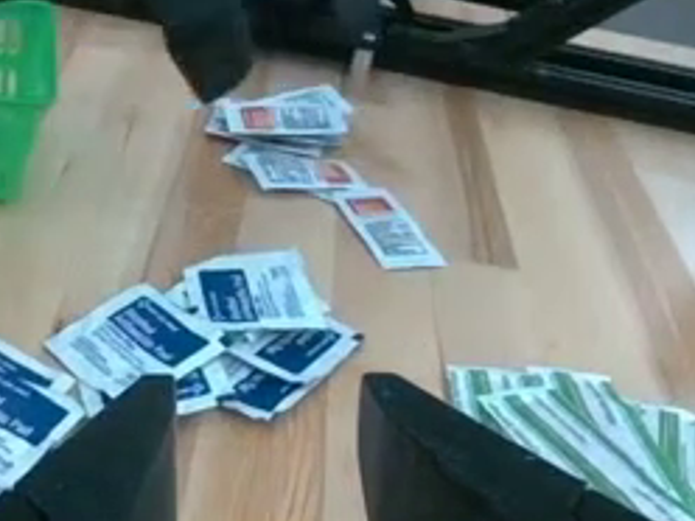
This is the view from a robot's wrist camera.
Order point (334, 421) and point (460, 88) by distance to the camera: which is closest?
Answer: point (334, 421)
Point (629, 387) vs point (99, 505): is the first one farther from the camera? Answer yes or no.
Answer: yes
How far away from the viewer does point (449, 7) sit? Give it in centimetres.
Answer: 72.0
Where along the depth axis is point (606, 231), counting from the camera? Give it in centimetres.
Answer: 50.0
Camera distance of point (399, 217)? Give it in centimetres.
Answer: 46.0
